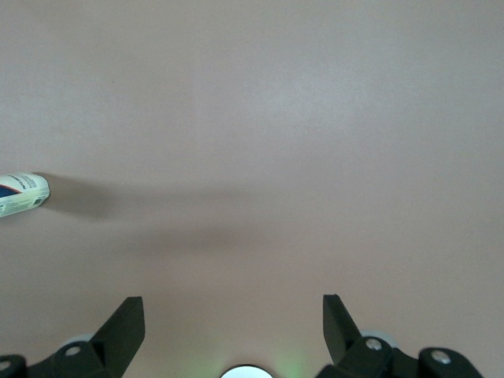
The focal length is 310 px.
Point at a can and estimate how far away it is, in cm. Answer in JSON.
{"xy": [21, 194], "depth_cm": 55.3}
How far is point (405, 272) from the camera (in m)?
0.644
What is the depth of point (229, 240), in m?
0.641
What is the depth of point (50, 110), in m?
0.603
